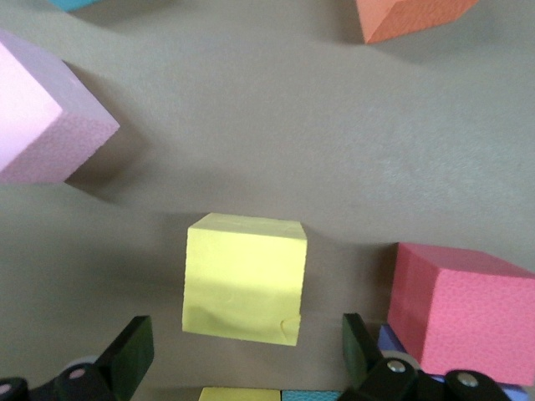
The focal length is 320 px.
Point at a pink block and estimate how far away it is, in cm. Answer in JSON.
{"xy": [54, 124], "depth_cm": 16.9}
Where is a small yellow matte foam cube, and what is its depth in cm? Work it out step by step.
Location: (244, 261)
Edge pixels: (185, 272), (302, 284)
Size in pixels = √((302 − 185)² + (284 − 272)²) = 118 px
Physical size ≈ 6.3 cm
Depth = focal length × physical size / size in pixels = 320 × 6.3 / 118 = 17.1 cm
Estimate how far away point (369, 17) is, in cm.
19.5
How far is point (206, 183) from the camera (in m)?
0.230
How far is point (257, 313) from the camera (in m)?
0.176
